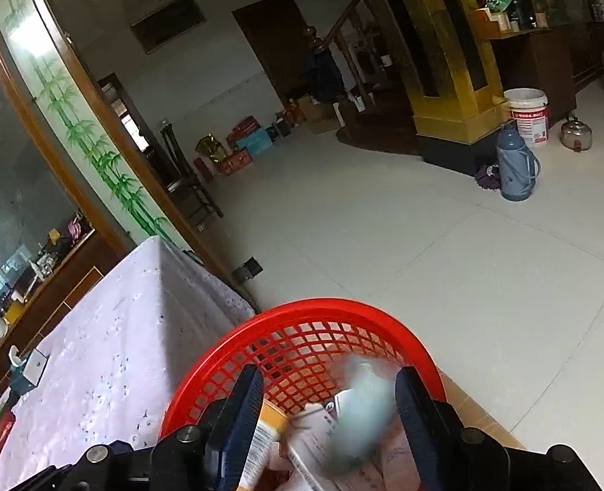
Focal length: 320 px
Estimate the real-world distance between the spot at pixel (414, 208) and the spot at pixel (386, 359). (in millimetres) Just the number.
1595
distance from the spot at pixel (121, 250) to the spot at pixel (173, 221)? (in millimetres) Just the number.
247
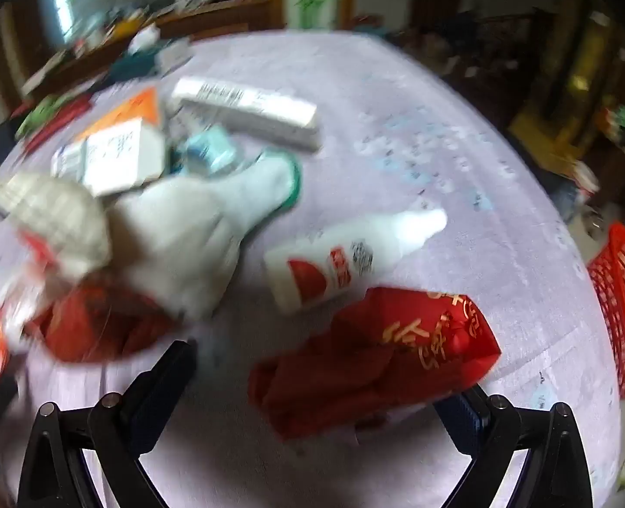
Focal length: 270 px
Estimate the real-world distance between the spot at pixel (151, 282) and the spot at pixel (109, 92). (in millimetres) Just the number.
395
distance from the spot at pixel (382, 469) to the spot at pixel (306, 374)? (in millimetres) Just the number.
58
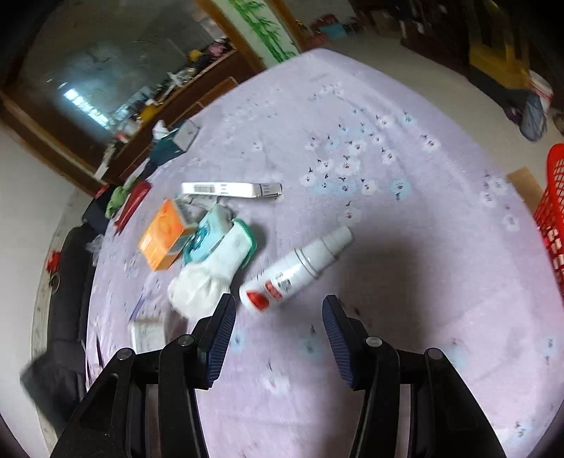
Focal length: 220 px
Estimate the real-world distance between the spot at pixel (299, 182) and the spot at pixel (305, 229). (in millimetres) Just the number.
61
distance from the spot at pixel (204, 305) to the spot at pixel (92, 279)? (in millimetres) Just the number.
1431
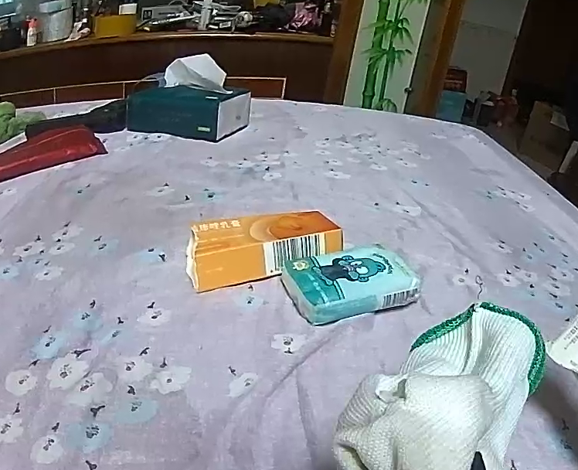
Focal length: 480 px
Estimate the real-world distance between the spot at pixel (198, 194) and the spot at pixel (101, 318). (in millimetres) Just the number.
185
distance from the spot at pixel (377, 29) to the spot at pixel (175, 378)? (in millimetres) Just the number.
1233
